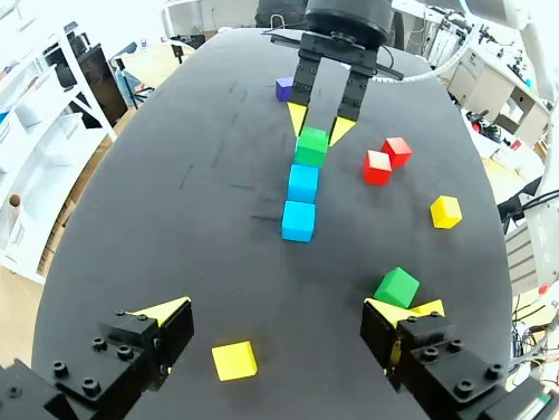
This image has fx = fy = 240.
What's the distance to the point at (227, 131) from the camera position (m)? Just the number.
0.332
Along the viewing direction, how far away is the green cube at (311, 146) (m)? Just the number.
0.231
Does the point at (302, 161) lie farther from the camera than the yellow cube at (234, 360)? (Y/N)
Y.
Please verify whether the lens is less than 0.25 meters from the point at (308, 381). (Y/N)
Y.
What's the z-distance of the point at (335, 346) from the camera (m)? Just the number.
0.192
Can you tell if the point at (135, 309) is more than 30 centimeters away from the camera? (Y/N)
N.
